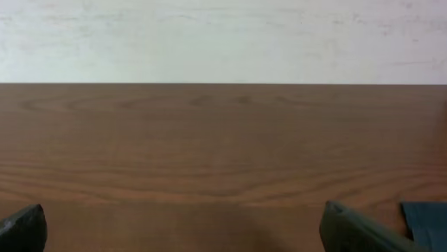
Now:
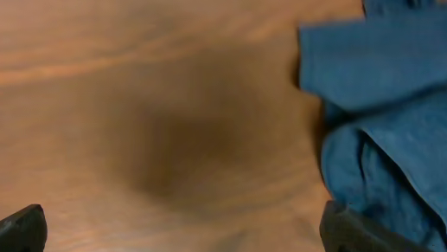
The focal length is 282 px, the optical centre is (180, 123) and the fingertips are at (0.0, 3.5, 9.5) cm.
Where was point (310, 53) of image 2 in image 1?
[420, 225]
